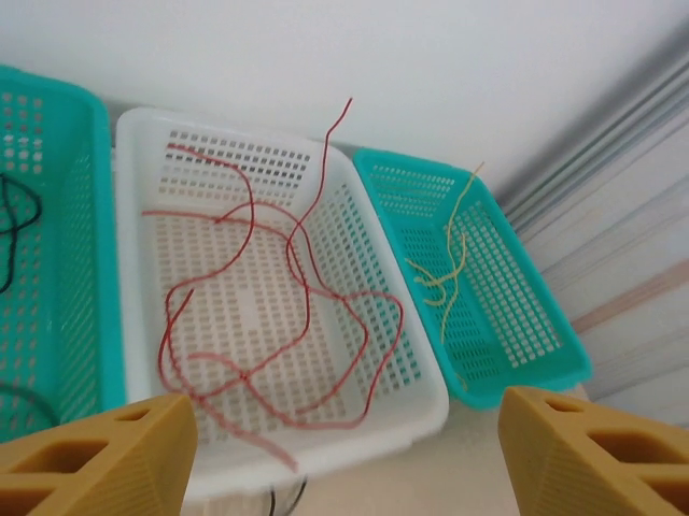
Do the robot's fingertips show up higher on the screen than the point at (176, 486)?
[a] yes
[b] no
[a]
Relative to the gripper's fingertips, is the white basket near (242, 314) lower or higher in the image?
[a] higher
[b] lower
[a]
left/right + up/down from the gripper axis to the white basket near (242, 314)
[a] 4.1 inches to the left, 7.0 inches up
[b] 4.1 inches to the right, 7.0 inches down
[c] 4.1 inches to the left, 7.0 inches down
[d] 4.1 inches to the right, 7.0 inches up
[c]
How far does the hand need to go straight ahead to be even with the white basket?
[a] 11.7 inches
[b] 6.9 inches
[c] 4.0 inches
[a]
